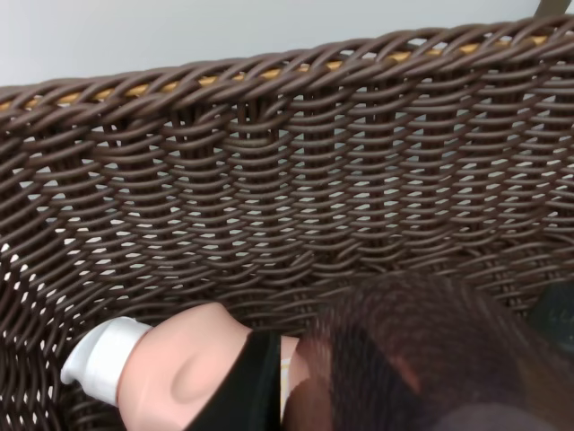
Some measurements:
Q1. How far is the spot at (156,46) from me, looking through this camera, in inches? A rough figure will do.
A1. Its depth is about 14in.

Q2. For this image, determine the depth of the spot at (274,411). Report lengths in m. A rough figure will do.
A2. 0.10m, roughly.

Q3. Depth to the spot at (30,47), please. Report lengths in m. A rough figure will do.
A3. I'd estimate 0.34m.

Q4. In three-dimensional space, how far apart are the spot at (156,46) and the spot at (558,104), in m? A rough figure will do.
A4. Roughly 0.24m.

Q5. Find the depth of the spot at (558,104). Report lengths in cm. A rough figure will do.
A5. It's 28cm away.

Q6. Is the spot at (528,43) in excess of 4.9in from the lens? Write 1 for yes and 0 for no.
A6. 1

